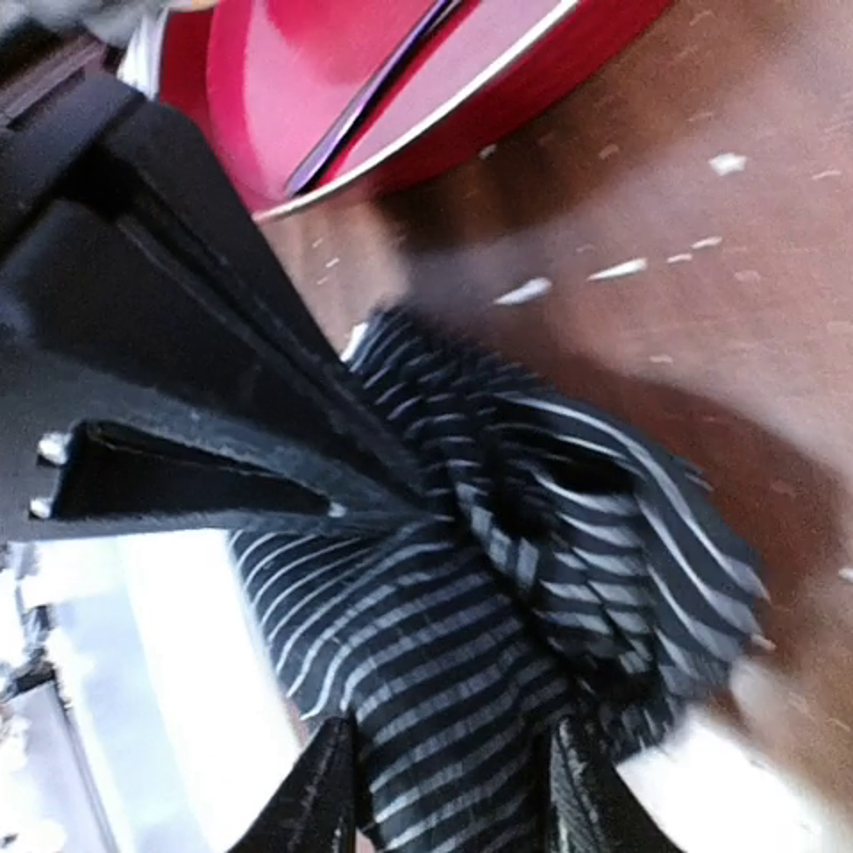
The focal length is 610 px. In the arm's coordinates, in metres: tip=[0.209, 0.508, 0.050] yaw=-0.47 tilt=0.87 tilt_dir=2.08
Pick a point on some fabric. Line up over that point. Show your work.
Fabric: at (569, 581)
Going straight down, the gripper lands at: (451, 747)
Offset right in the image ~ 0.010 m
Offset up in the image ~ 0.026 m
Image right, in the arm's axes = (cos(yaw), sin(yaw)) = (cos(-0.47), sin(-0.47)) = (0.892, -0.453)
Image up, in the arm's axes = (-sin(yaw), cos(yaw)) = (0.453, 0.892)
Move = offset right * image right + offset up * image up = 0.010 * (0.892, -0.453) + 0.026 * (0.453, 0.892) = (0.021, 0.019) m
New position = tip + move = (0.209, 0.508) + (0.021, 0.019) = (0.230, 0.527) m
Length of the move = sqrt(0.021**2 + 0.019**2) = 0.028 m
Lined up before the move (within 0.02 m)? 0.028 >= 0.02, so no
